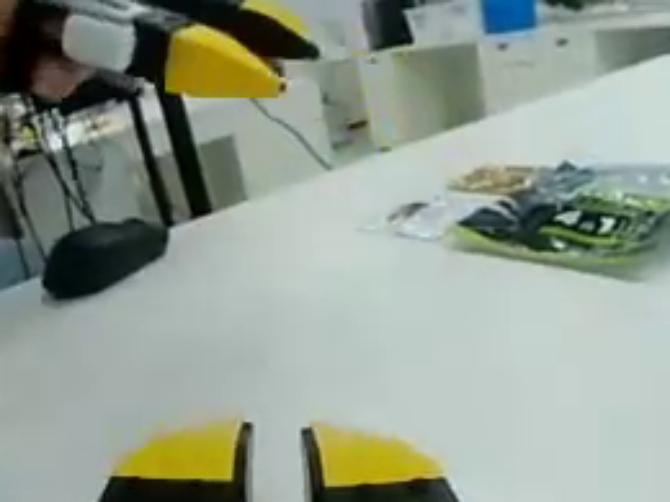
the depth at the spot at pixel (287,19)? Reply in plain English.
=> The distance between the lens and the spot at pixel (287,19) is 27.0 cm.
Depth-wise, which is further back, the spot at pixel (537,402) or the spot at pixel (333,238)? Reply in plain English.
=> Between the spot at pixel (537,402) and the spot at pixel (333,238), the one lying at greater depth is the spot at pixel (333,238).
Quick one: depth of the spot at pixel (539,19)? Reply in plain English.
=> Along the camera's viewing axis, the spot at pixel (539,19) is 286.9 cm out.
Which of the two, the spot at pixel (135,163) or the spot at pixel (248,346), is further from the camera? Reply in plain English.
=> As for the spot at pixel (135,163) and the spot at pixel (248,346), the farther away is the spot at pixel (135,163).
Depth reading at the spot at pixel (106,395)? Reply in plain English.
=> The camera depth at the spot at pixel (106,395) is 21.1 cm.
